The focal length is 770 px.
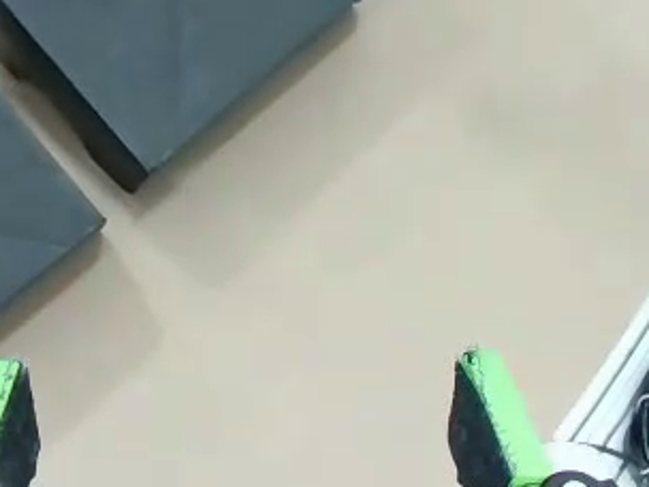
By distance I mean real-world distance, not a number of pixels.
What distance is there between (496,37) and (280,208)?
0.728ft

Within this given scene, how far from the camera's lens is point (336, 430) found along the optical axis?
46.9 centimetres

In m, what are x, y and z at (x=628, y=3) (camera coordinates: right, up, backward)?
(0.267, 0.198, -0.608)

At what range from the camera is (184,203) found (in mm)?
493

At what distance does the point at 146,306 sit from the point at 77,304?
0.043 meters

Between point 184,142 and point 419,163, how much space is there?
17.1 centimetres

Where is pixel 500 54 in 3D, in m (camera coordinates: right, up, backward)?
(0.137, 0.141, -0.568)

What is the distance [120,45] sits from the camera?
435mm

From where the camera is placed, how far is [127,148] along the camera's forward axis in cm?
43.2

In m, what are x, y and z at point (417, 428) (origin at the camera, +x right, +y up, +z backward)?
(0.060, -0.116, -0.477)

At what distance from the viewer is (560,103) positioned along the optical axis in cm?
56.5

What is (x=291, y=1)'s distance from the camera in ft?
1.564

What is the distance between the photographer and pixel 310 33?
0.479 m

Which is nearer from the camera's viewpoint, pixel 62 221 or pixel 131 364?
pixel 62 221

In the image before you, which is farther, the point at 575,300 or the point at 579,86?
the point at 579,86

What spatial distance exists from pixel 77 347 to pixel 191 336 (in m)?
0.070

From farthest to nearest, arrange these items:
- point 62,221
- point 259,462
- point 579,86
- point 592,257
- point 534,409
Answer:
point 579,86 > point 592,257 > point 534,409 > point 259,462 > point 62,221

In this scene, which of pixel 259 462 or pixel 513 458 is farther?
pixel 259 462

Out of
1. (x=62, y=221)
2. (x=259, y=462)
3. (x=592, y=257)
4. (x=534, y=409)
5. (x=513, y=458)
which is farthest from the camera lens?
(x=592, y=257)

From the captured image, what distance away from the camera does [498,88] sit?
0.559 meters

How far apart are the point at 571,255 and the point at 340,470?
0.716ft

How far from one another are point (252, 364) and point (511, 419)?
362 mm

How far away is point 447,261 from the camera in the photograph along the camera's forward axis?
51.2cm
